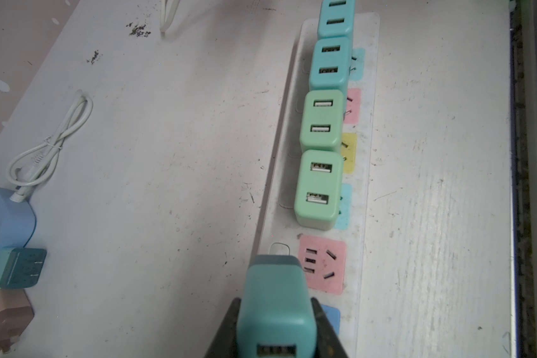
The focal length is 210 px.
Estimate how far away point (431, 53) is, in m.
0.21
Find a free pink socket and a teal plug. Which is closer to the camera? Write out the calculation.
Free pink socket: pixel (322, 265), depth ≈ 15.6 cm
Teal plug: pixel (274, 316), depth ≈ 6.9 cm
Compare the depths: 6.9 < 15.6
Answer: teal plug
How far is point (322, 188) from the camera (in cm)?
12.5
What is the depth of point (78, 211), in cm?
27.5
